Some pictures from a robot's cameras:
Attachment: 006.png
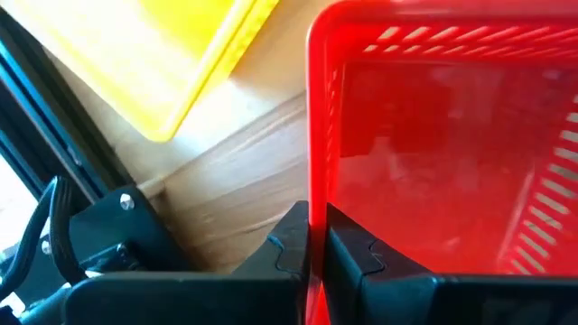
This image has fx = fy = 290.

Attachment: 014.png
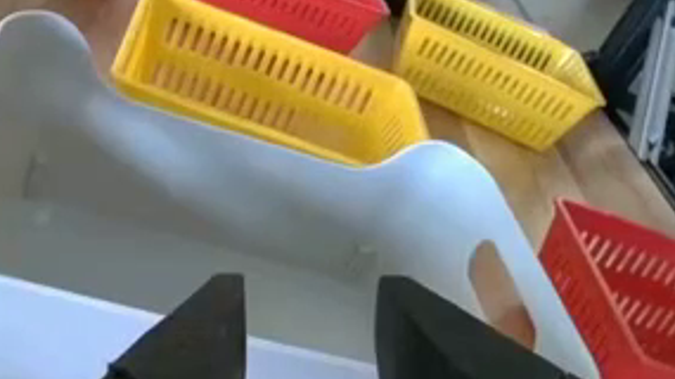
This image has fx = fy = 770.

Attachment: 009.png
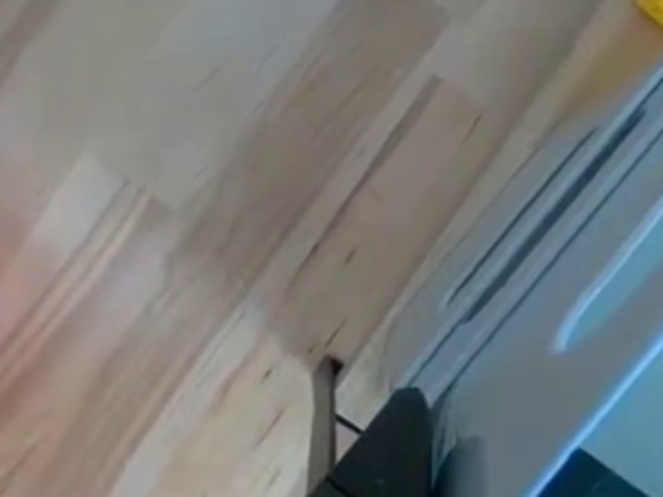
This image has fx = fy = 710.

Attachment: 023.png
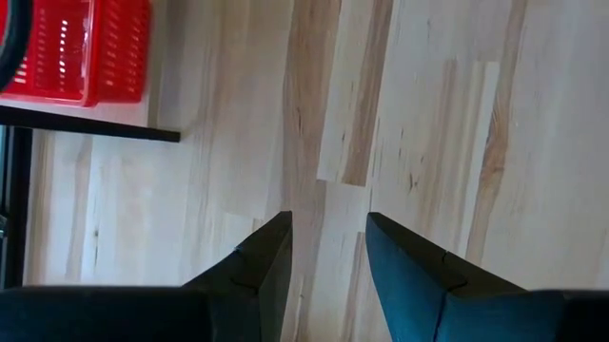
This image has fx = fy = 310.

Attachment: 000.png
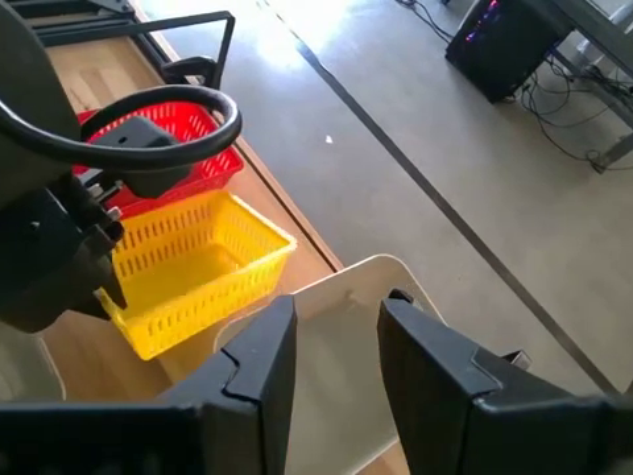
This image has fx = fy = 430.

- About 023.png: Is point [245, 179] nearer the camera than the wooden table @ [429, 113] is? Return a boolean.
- False
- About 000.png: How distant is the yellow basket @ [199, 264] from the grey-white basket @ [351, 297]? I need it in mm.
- 163 mm
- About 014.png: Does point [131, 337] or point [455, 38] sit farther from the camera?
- Point [455, 38]
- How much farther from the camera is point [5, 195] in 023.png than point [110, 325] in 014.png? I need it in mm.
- 182 mm
